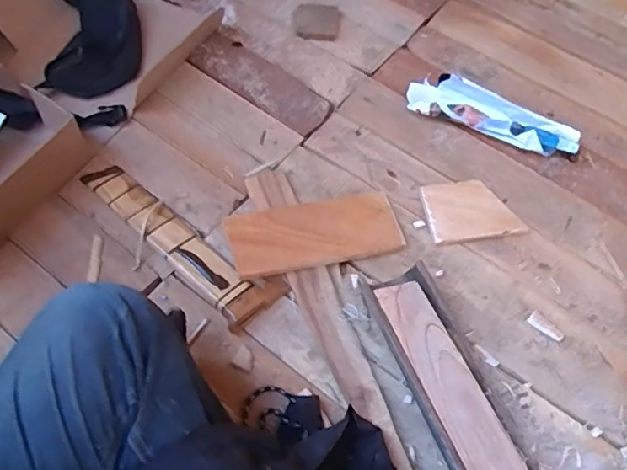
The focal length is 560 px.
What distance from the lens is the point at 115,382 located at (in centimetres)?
47.4

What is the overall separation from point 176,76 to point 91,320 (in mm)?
583

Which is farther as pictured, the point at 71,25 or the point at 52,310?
the point at 71,25

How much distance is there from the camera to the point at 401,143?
90.2cm

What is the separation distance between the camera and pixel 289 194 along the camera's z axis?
851 millimetres

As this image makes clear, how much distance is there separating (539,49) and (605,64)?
0.382 feet

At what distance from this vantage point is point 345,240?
78.1cm

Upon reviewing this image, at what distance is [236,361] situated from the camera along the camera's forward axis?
719mm

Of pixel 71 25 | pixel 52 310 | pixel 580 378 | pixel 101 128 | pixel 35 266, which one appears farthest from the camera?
pixel 71 25

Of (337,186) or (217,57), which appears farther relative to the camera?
(217,57)

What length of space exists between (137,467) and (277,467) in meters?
0.127

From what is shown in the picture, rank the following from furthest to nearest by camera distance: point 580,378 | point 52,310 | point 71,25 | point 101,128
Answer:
point 71,25 → point 101,128 → point 580,378 → point 52,310

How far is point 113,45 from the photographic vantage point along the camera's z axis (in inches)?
35.85

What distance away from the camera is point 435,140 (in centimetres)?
90.1

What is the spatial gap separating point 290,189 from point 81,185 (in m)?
0.316

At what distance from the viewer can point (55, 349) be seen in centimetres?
47.1

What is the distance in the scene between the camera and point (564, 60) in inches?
39.57

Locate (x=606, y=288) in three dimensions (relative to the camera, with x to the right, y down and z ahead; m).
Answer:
(0.412, 0.075, 0.791)

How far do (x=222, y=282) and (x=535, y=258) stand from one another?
17.48 inches

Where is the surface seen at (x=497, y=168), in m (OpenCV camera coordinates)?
(0.288, -0.105, 0.879)

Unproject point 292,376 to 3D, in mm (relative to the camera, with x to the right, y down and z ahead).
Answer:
(-27, 179, 706)

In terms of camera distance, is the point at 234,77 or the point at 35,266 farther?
the point at 234,77

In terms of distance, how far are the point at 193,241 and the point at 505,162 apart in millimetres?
496
